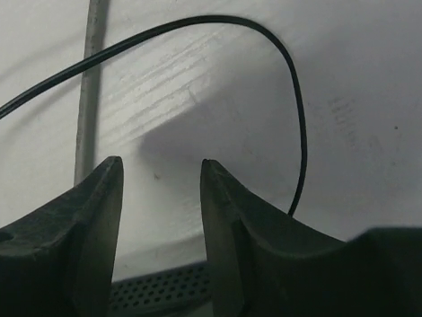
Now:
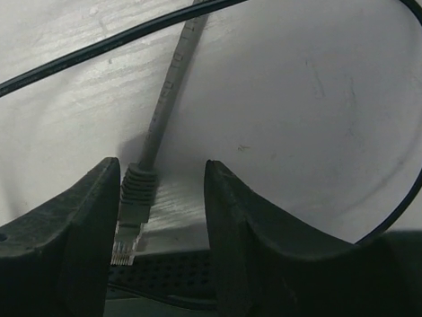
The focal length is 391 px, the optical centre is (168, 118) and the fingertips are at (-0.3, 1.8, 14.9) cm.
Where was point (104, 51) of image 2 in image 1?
[32, 97]
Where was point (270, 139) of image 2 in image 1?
[178, 165]
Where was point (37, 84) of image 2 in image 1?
out of view
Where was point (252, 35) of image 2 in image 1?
[140, 77]
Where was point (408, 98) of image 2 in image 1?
[287, 110]
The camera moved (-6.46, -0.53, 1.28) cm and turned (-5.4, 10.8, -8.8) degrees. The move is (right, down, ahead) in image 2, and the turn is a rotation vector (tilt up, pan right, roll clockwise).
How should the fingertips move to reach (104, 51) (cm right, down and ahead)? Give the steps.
Same point in image 1: (32, 97)
Lens distortion: small
Without the rotation = (32, 97) rotated by (5.4, -10.8, 8.8) degrees = (-51, 27)
Parallax in x = -51 - 104 = -155 px
Pixels from centre = -51 - 168 = -219 px
Depth = (focal length * move right - pixels from centre * move ahead) / parallax = (391 * (-6.46) - (-219) * 1.28) / (-155) = (-2525.86 - (-280.32)) / (-155) = -2245.54 / (-155) = 14.5 cm
Right of the camera = (x - centre x) * depth / focal length = (104 - 168) * 14.5 / 391 = -2.4 cm
Down from the camera = (y - centre y) * depth / focal length = (51 - 118) * 14.5 / 391 = -2.5 cm
From the fingertips = (right, down, depth) - fingertips = (-2.4, -2.5, 14.5) - (-0.3, 1.8, 14.9) = (-2.1, -4.3, -0.4) cm
Is that point where the fingertips would close? no
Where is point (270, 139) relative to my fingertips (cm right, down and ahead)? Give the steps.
Same point in image 1: (178, 165)
Lens distortion: small
Without the rotation = (178, 165) rotated by (5.4, -10.8, 8.8) degrees = (100, 124)
Parallax in x = 100 - 270 = -170 px
Pixels from centre = 100 - 168 = -68 px
Depth = (focal length * move right - pixels from centre * move ahead) / parallax = (391 * (-6.46) - (-68) * 1.28) / (-170) = (-2525.86 - (-87.04)) / (-170) = -2438.82 / (-170) = 14.3 cm
Right of the camera = (x - centre x) * depth / focal length = (270 - 168) * 14.3 / 391 = 3.7 cm
Down from the camera = (y - centre y) * depth / focal length = (139 - 118) * 14.3 / 391 = 0.8 cm
From the fingertips = (right, down, depth) - fingertips = (3.7, 0.8, 14.3) - (-0.3, 1.8, 14.9) = (4.0, -1.0, -0.6) cm
Is that point where the fingertips would close? maybe
